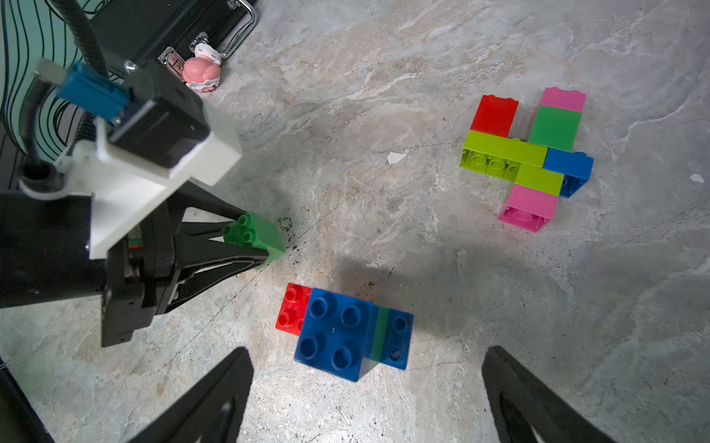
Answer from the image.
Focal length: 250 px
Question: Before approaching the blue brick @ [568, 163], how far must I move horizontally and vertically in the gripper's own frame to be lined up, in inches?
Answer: Shift 6.6 in to the right and 1.3 in up.

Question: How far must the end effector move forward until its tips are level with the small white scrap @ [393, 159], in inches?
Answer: Estimated 8.5 in.

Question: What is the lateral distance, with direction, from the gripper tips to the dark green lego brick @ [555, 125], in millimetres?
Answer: Approximately 169 mm to the right.

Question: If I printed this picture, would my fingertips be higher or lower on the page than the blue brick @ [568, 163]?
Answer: The fingertips are lower in the picture.

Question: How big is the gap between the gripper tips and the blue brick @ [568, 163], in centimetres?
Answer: I'd put it at 22.3 cm.

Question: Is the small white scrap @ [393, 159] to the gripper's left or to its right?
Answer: My answer: right.

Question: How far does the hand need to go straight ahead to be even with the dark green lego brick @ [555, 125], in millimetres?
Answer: About 169 mm.

